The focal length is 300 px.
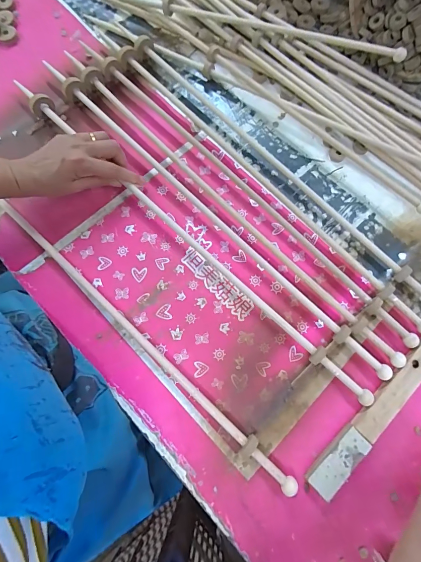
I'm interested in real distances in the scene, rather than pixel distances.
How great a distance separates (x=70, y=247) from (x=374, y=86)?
56.2 cm

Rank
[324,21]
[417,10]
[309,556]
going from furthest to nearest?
[324,21], [417,10], [309,556]

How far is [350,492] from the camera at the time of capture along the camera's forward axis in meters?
0.370

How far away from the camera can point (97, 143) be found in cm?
41.2

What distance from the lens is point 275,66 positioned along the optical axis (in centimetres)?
48.7

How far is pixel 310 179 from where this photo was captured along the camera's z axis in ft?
1.497

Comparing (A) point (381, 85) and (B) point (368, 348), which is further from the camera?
(A) point (381, 85)

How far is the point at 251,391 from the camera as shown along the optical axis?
0.397m

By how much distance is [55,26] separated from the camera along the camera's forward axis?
0.545 m

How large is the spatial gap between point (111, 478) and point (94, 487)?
0.078 ft

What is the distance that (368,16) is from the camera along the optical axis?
45.4 cm

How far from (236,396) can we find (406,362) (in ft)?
0.730

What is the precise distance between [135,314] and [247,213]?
0.216 m

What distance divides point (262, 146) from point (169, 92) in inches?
7.11

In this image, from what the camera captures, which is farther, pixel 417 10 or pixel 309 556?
pixel 417 10

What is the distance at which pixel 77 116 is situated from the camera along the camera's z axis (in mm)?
506

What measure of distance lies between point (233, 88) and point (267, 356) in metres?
0.443

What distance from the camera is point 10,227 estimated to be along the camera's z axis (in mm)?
468

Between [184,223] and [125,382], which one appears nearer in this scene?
[125,382]

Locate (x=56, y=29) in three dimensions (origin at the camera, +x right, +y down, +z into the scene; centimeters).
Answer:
(-28.1, -46.4, 54.4)

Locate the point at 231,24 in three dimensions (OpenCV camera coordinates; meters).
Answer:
(0.037, -0.437, 0.478)

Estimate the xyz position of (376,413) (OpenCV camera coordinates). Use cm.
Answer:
(20.5, 16.1, 36.8)

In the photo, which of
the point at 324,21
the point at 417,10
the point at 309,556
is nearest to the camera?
the point at 309,556
